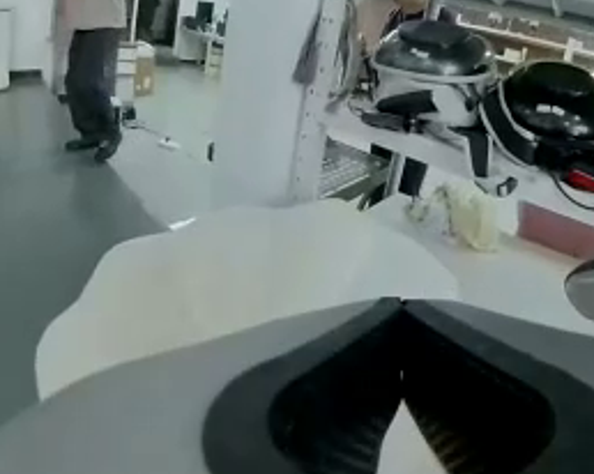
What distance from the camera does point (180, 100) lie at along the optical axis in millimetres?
4028

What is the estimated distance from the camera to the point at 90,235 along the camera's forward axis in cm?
142.0

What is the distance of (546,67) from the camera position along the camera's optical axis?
1.867 feet

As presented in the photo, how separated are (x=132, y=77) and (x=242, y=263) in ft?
11.448

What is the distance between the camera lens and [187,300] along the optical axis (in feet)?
2.650

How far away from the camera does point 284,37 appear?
2.383 feet

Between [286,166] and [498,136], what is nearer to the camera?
[498,136]

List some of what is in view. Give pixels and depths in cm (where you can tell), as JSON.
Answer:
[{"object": "person", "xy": [86, 12]}, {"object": "seat", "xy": [229, 254], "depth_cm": 81.1}]

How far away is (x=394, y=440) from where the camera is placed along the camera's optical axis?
55.4 centimetres

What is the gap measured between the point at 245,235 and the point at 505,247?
0.846 m

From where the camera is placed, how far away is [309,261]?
2.518 feet

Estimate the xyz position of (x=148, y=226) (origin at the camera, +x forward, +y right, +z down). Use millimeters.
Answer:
(1541, -637, -26)

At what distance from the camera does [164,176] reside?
2406 mm

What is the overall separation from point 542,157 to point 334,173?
92.1 centimetres

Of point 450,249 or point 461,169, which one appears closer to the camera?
point 461,169

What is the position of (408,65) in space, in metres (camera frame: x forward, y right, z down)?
(0.643, 0.226, -0.358)

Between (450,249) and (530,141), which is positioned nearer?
(530,141)

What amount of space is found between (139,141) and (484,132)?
2827mm
